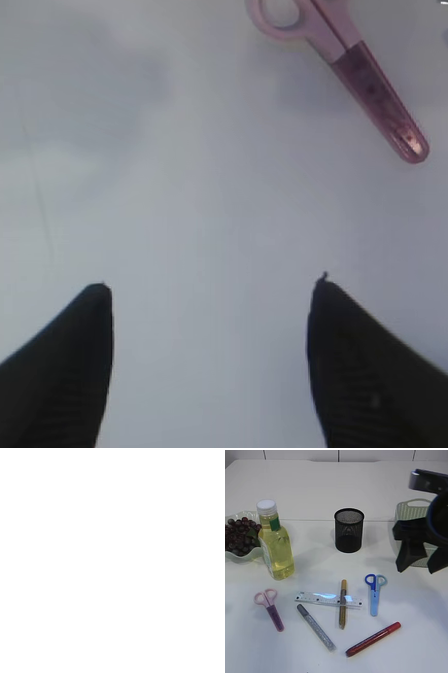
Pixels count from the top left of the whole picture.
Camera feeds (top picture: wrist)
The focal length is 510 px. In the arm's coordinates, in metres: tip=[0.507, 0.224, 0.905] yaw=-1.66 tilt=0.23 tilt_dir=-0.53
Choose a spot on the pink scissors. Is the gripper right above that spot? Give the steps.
Pink scissors: pixel (341, 46)
Spot straight below the gripper: (180, 204)
Offset right in the image ≈ 0.076 m
Offset up in the image ≈ 0.077 m
Image right, in the arm's axes = (cos(yaw), sin(yaw)) = (cos(-1.66), sin(-1.66)) = (-0.089, -0.996)
Image up, in the arm's axes = (-sin(yaw), cos(yaw)) = (0.996, -0.089)
Move = offset right × image right + offset up × image up = 0.076 × (-0.089, -0.996) + 0.077 × (0.996, -0.089) = (0.070, -0.083) m
New position = tip + move = (0.507, 0.224) + (0.070, -0.083) = (0.577, 0.141) m
Length of the move = √(0.070² + (-0.083)²) = 0.109 m
Lined up (within 0.02 m)? 0.109 ≥ 0.02, so no
